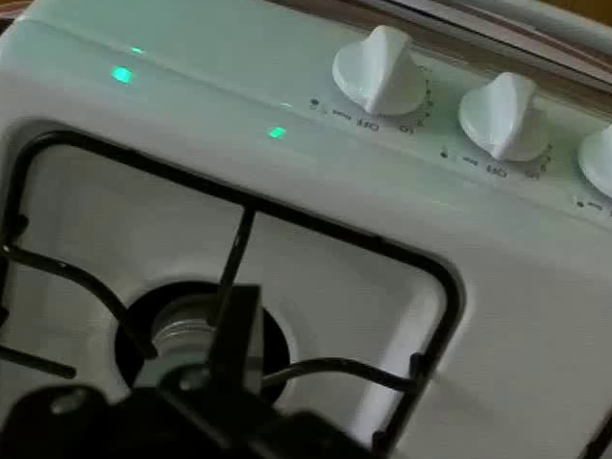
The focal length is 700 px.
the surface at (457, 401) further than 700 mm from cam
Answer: nope
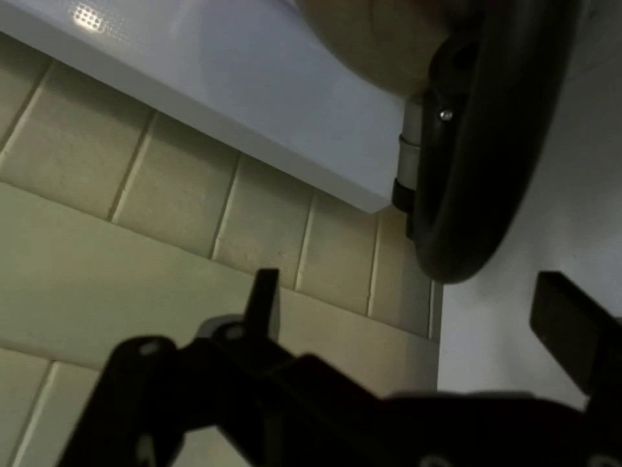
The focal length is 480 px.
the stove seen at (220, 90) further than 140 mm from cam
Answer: yep
